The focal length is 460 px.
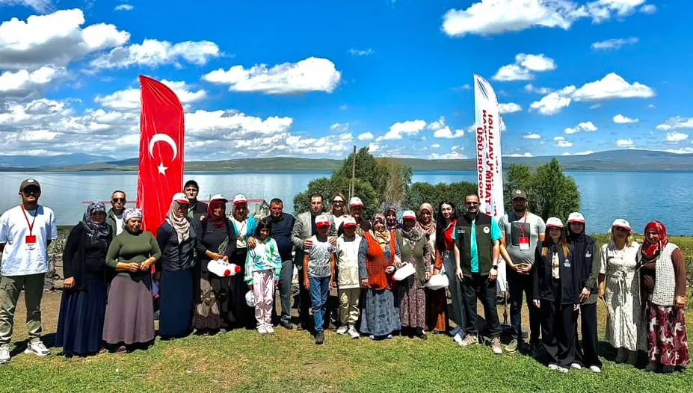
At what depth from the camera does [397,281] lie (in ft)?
18.5

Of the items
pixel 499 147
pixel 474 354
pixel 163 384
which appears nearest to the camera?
pixel 163 384

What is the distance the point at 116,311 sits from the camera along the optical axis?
5016 millimetres

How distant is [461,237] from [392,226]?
38.3 inches

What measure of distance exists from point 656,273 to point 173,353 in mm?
5209

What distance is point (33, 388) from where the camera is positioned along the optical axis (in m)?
4.20

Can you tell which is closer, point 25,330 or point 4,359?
point 4,359

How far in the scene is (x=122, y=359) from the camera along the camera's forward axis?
4.88m

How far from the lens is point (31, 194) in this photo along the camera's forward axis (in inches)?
188

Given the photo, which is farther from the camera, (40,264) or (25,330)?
(25,330)

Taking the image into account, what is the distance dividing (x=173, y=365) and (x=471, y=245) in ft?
11.7

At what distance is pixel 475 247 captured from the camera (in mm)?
5371

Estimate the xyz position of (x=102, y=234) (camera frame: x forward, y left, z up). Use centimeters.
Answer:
(496, 266, -41)

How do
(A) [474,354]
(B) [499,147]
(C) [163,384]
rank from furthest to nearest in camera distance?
1. (B) [499,147]
2. (A) [474,354]
3. (C) [163,384]

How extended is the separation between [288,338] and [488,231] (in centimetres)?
276

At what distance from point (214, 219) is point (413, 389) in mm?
3008

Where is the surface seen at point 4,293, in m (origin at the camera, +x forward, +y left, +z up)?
(4.76, 3.57, -1.01)

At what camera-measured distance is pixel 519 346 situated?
5.37 metres

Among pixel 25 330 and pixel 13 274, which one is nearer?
pixel 13 274

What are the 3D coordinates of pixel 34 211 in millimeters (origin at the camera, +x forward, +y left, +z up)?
(4914, 3359, -157)

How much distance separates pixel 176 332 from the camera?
550 centimetres

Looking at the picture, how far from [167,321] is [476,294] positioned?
12.2 feet

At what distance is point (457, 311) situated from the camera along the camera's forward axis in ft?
19.8
